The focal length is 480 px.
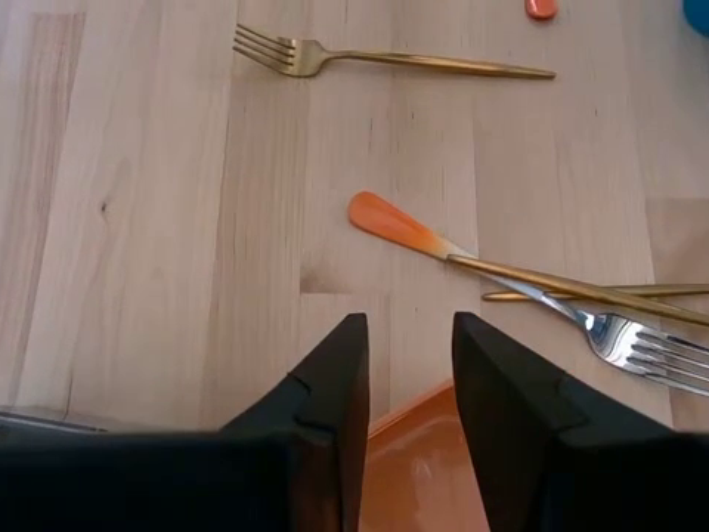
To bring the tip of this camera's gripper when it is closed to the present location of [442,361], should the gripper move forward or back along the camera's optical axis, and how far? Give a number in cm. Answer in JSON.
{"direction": "forward", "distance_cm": 13.6}

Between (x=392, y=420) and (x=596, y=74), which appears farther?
(x=596, y=74)

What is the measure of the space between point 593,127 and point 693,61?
0.08 meters

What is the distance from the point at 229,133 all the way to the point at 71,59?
0.11 meters

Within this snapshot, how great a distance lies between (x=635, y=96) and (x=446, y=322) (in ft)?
0.58

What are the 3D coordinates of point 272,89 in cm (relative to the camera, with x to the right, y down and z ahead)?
(-4.8, -10.4, 28.5)

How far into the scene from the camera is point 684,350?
0.800 feet

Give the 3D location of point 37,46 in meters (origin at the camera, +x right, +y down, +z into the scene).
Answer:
(-0.195, -0.135, 0.298)

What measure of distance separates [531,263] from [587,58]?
0.13 meters

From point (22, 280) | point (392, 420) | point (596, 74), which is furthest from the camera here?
point (596, 74)

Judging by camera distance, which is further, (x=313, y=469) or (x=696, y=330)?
(x=696, y=330)

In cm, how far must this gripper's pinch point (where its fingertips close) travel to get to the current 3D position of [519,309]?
16.0

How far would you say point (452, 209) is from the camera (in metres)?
0.27

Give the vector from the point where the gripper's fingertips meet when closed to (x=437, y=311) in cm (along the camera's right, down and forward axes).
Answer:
(3.2, 0.5, 14.2)

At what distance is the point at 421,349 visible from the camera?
247 millimetres

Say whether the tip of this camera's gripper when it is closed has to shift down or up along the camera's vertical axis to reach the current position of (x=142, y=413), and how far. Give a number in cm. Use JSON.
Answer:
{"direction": "down", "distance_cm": 5.5}

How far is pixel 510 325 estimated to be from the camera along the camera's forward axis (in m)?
0.25

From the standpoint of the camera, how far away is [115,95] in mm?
287

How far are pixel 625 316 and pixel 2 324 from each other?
326 millimetres

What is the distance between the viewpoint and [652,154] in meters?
0.27

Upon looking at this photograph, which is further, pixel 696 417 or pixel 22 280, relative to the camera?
pixel 22 280

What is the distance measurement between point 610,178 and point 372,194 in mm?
134

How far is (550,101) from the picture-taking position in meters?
0.28

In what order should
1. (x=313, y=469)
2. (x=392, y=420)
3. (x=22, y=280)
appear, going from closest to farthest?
(x=313, y=469) < (x=392, y=420) < (x=22, y=280)

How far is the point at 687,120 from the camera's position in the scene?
276 millimetres

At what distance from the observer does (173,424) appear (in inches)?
9.45

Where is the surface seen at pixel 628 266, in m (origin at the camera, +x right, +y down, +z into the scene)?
(0.147, 0.000, 0.256)
